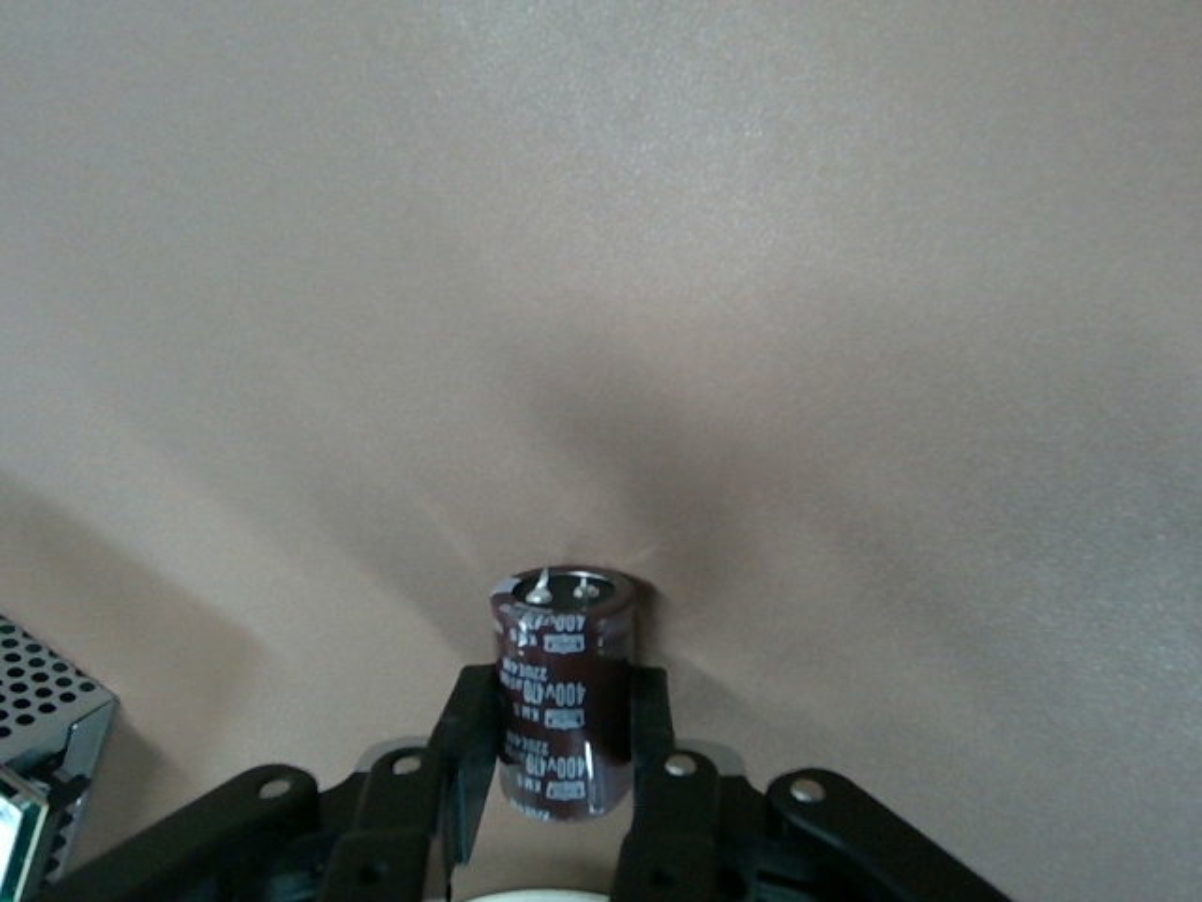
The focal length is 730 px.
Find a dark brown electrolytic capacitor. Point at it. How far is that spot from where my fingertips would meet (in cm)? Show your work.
Where the fingertips would meet: pixel (561, 734), depth ≈ 16.4 cm
Dark brown electrolytic capacitor: pixel (562, 681), depth ≈ 14.3 cm
Forward = object depth - fingertip depth = 14.3 - 16.4 = -2.1 cm
Right of the fingertips ≈ 0.2 cm
Down from the fingertips ≈ -1.9 cm
Straight-line distance = √(forward² + right² + down²) = √((-2.1)² + 0.2² + (-1.9)²) = 2.8 cm
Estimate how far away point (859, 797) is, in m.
0.108
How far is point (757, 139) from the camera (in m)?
0.139
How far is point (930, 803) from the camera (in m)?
0.158
